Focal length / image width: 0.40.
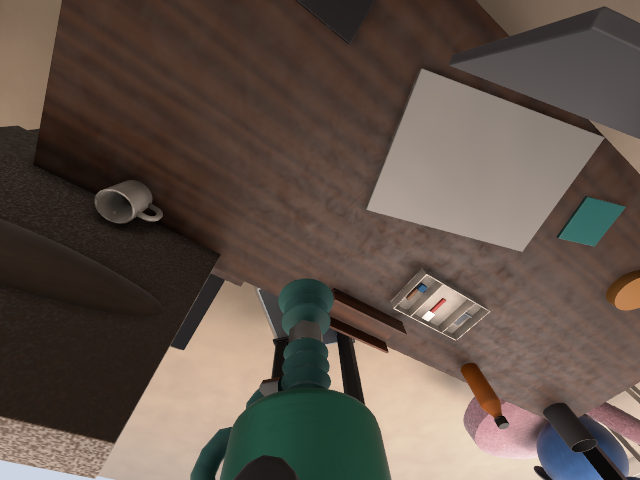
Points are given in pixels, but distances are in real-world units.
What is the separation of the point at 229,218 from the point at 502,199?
2.021 ft

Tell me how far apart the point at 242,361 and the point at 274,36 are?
198.7cm

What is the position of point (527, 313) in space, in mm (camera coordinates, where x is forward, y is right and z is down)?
(785, 607, 215)

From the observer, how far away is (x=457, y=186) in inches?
22.94

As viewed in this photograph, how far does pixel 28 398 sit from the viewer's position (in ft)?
0.920

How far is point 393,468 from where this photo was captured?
2.777 metres

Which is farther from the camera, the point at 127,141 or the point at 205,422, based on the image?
the point at 205,422

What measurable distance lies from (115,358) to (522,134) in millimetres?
792

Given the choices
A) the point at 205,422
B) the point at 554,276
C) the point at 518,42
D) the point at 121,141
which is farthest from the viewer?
the point at 205,422

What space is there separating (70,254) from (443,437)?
322.4 cm

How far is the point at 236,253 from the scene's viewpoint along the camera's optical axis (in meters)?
0.650

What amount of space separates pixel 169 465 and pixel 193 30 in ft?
11.445

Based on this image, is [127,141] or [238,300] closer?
[127,141]

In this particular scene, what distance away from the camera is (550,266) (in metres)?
0.710

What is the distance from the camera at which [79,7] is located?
431mm

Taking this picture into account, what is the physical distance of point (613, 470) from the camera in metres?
1.068

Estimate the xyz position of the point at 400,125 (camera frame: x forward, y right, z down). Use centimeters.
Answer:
(52.1, 15.6, -22.2)

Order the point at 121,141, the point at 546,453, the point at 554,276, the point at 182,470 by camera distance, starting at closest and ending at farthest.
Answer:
1. the point at 121,141
2. the point at 554,276
3. the point at 546,453
4. the point at 182,470

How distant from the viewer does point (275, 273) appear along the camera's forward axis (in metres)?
0.682

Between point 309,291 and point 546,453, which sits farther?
point 546,453

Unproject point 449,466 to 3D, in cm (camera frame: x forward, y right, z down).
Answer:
(281.1, 135.7, 237.4)

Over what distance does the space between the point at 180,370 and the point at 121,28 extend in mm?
2113

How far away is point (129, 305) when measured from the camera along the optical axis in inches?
16.18
